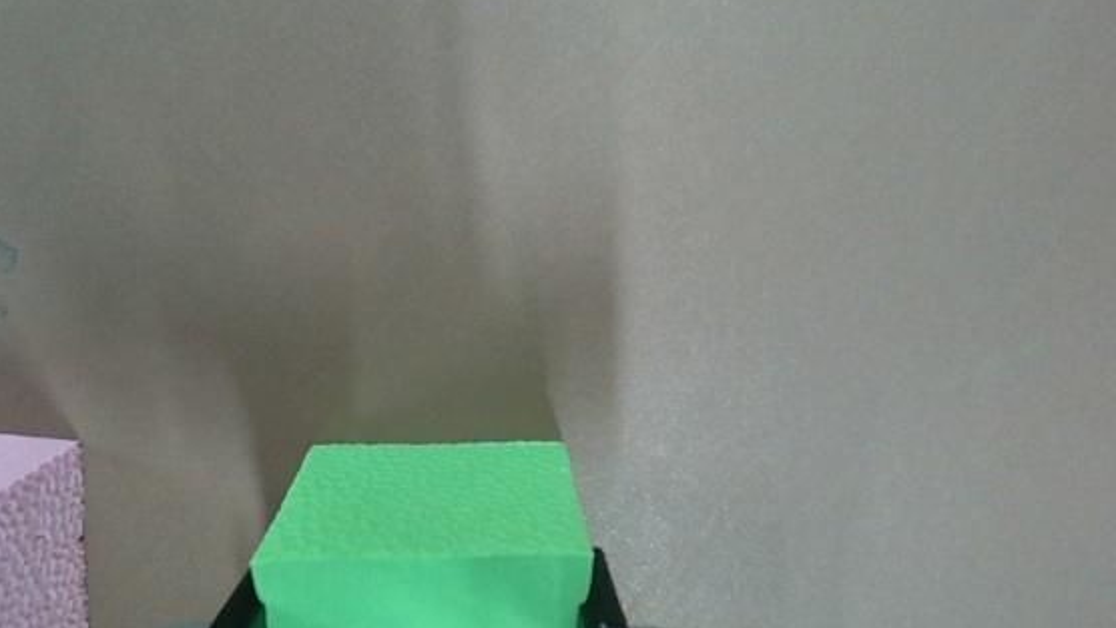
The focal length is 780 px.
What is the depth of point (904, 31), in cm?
16.8
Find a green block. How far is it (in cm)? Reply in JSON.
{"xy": [422, 570], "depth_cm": 12.6}
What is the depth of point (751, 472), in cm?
18.6
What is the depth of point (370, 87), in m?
0.171
